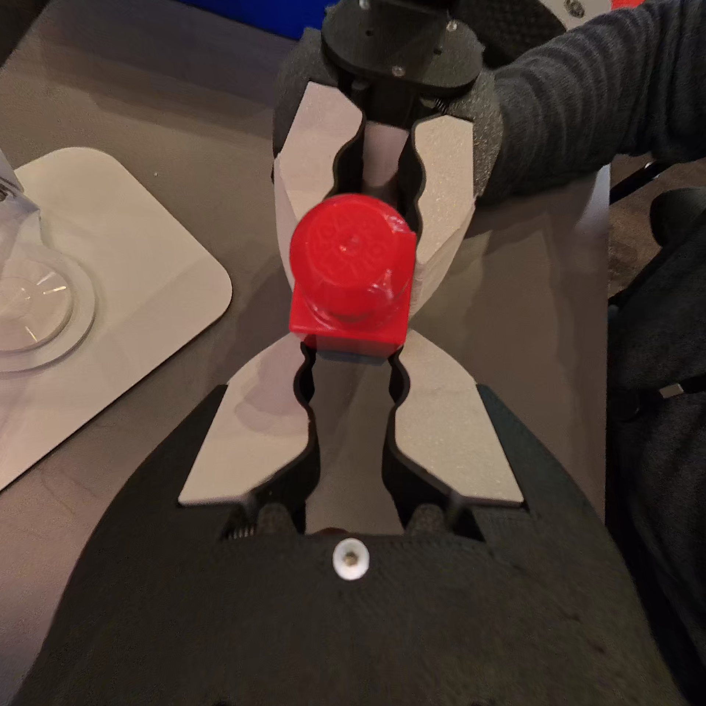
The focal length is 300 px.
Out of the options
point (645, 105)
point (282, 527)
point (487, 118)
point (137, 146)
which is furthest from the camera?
point (645, 105)

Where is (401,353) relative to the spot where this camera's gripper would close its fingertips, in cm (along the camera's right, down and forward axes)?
(1.8, 1.1, -3.5)

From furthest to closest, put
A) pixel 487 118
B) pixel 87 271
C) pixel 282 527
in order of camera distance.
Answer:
pixel 87 271, pixel 487 118, pixel 282 527

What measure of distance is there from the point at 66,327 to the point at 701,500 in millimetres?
490

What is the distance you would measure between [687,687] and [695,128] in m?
0.552

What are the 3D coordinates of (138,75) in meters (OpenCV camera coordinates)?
(-0.179, -0.231, 0.246)

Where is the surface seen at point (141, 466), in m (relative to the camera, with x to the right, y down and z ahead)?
(-0.049, 0.026, 0.068)

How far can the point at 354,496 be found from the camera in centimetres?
22.3

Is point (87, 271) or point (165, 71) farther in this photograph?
point (165, 71)

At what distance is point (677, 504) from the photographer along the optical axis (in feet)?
0.827

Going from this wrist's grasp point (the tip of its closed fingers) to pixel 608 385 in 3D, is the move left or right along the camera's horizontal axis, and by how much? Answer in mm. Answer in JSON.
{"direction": "right", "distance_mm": 267}

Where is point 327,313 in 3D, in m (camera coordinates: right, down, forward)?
(-0.006, -0.009, 0.067)

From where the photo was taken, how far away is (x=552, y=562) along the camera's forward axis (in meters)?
0.052

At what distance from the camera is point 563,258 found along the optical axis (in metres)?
0.318

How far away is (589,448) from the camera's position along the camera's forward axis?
0.279 m

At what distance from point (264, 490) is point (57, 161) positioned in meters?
0.300

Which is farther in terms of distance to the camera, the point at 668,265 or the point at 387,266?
the point at 668,265

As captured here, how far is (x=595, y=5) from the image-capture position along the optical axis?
42.3 cm

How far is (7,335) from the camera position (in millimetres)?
183

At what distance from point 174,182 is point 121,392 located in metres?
0.168

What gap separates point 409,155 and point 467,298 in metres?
0.181

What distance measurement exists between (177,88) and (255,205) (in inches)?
4.81

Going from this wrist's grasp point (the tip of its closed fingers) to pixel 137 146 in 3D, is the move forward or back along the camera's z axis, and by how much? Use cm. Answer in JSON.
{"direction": "forward", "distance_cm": 9.2}

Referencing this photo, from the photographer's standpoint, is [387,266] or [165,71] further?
[165,71]

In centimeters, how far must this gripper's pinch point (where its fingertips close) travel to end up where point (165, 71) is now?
30.1

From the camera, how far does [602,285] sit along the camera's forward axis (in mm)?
323

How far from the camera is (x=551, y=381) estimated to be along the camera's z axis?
0.284 meters
